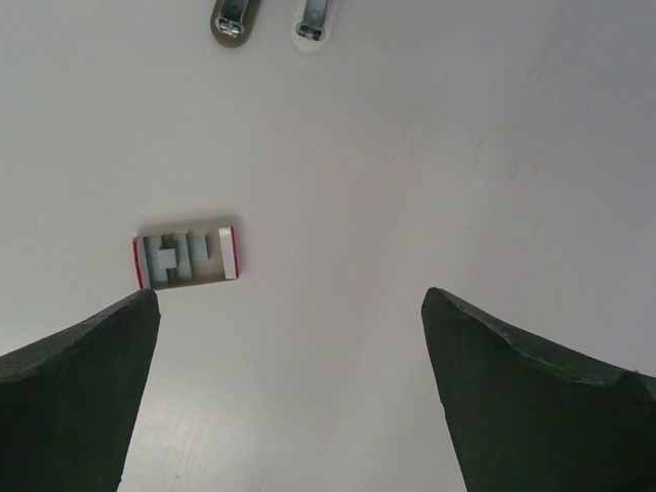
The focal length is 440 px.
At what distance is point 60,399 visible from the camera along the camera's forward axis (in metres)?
0.082

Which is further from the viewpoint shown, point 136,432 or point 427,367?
point 427,367

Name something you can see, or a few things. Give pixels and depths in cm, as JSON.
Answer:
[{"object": "open pink-and-white tray", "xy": [185, 257], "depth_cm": 29.6}]

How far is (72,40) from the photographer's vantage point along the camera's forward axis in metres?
0.277

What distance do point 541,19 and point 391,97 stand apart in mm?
129

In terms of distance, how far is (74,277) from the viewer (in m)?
0.288

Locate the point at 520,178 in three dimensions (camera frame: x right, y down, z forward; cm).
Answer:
(14.3, -5.0, 34.0)

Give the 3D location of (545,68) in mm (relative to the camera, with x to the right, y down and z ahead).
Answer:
(161, -132, 338)

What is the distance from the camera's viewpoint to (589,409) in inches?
2.74

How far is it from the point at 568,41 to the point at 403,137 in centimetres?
14.6

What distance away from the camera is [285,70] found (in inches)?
11.95

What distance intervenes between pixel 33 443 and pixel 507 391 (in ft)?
0.301

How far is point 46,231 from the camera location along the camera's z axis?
28.3 centimetres

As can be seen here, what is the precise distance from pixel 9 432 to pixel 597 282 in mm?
391

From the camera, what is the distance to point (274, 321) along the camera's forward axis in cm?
31.5

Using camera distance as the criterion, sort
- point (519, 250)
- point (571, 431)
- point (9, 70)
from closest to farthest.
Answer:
point (571, 431) → point (9, 70) → point (519, 250)

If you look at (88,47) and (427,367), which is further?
(427,367)

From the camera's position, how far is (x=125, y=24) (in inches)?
11.12
